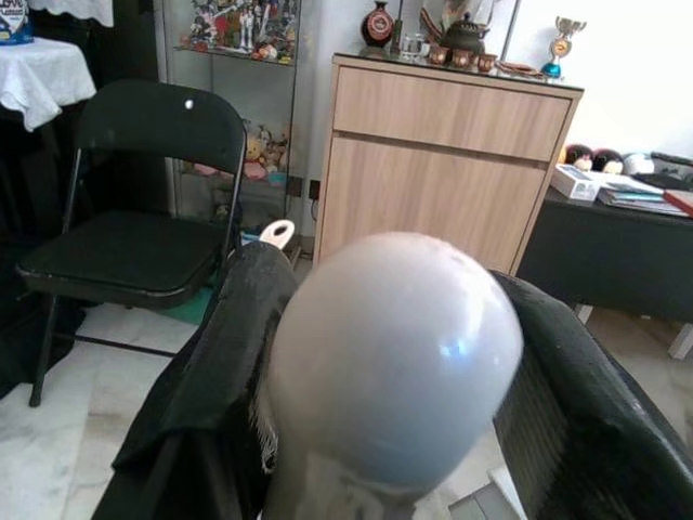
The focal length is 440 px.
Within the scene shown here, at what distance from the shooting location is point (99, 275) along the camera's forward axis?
0.906 m

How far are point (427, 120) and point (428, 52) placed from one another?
0.231 meters

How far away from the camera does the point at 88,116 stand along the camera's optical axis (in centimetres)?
107.0

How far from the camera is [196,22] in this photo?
1289 mm

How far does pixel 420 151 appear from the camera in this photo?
114.0 cm

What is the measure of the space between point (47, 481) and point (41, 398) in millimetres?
244

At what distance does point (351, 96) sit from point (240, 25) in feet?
1.685

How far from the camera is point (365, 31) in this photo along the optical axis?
1432 millimetres

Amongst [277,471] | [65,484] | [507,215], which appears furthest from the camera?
[507,215]

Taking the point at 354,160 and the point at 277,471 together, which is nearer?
the point at 277,471

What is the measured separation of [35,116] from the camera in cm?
103.6

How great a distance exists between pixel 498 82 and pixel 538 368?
111.5 centimetres

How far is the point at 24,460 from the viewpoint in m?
0.964

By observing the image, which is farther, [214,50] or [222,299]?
[214,50]

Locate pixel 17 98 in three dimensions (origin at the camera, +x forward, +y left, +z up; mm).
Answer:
(1002, 764, 363)

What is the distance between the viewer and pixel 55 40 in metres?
1.202

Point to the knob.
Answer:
(394, 359)

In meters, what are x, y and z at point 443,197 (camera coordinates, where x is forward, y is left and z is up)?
(1.194, -0.251, 0.161)
